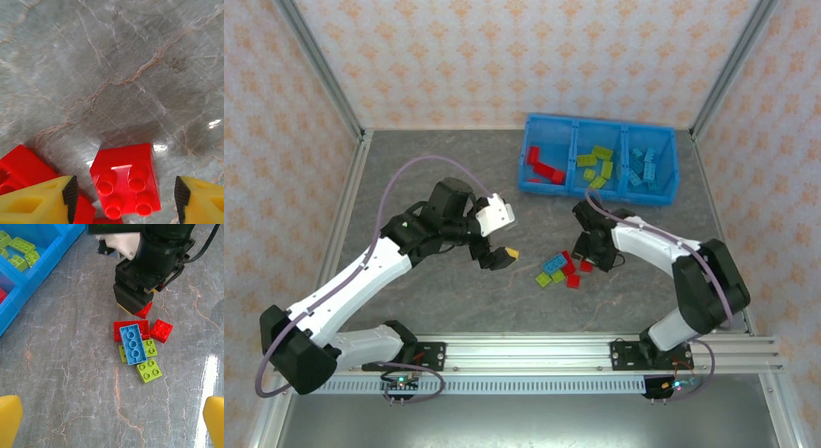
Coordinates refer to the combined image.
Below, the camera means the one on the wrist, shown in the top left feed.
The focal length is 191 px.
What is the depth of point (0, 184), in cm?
10.6
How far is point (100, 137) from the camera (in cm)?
11.1
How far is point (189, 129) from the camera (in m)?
0.103
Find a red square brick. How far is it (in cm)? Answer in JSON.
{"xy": [126, 185], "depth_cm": 9.7}
